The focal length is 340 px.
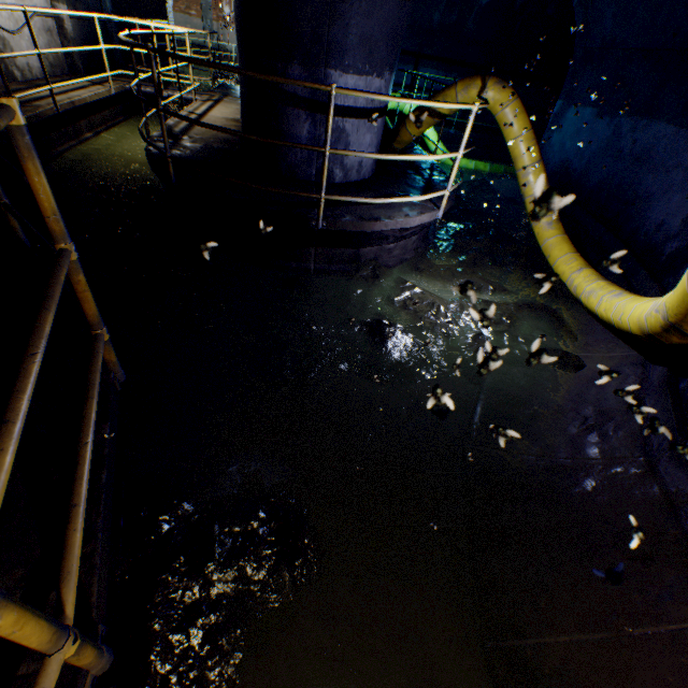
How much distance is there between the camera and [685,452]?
49cm

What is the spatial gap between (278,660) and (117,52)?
606 inches

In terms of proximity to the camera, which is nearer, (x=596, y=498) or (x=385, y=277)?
(x=596, y=498)

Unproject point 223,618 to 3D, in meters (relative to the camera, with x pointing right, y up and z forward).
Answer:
(-0.64, -1.46, 1.82)

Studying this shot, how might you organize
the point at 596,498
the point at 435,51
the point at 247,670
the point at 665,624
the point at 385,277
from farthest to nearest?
1. the point at 435,51
2. the point at 385,277
3. the point at 596,498
4. the point at 665,624
5. the point at 247,670

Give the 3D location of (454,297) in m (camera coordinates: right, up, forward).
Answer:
(1.50, 0.64, 4.68)

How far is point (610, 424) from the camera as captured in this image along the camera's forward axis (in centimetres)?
303

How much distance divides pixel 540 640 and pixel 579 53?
10.4 m

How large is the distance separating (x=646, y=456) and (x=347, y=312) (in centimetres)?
304

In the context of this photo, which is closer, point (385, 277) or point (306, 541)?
point (306, 541)

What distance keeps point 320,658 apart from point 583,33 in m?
11.1

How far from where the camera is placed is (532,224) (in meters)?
5.78

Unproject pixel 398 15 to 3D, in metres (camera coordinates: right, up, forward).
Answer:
(0.66, 3.99, 4.18)

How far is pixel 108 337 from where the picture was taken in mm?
1782

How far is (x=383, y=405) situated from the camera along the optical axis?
3.30 metres

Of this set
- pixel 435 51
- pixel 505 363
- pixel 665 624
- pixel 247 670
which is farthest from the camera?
pixel 435 51

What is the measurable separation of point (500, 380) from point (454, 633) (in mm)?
2294

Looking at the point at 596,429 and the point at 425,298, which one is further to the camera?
the point at 425,298

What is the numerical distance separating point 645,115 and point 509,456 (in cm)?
696

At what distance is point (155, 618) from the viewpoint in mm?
1652

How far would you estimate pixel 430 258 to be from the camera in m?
5.41

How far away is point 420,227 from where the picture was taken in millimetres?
4820

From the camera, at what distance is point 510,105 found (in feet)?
17.3
